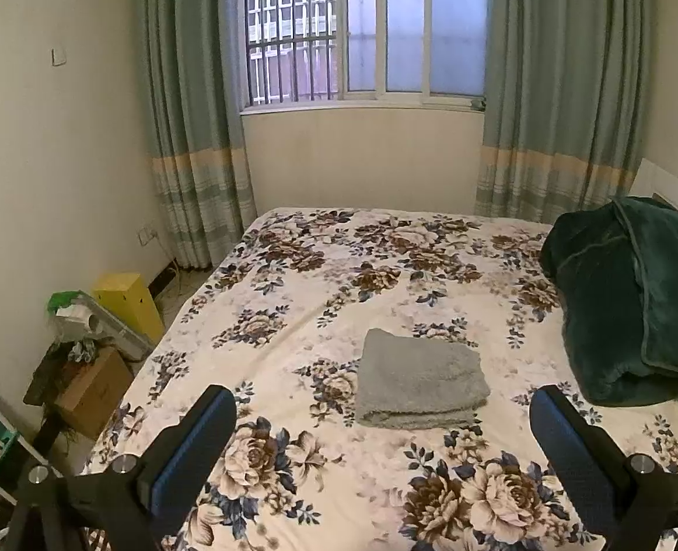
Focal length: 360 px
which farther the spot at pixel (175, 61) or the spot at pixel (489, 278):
the spot at pixel (175, 61)
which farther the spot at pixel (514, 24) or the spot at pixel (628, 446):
the spot at pixel (514, 24)
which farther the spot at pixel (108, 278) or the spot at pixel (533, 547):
the spot at pixel (108, 278)
